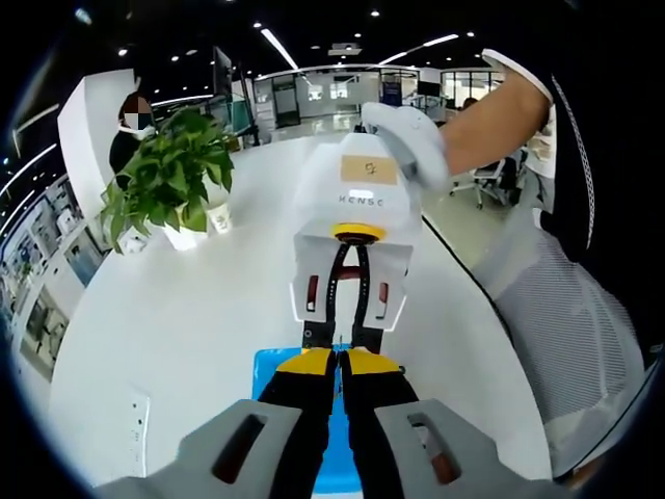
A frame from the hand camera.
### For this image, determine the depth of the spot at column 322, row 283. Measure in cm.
~15.6 cm

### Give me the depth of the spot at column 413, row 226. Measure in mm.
~99 mm

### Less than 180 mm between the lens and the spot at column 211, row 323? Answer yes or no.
no

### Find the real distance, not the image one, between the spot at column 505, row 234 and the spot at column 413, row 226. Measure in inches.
~12.4 in

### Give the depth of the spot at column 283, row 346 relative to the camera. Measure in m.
~0.283 m

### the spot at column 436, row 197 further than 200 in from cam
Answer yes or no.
no

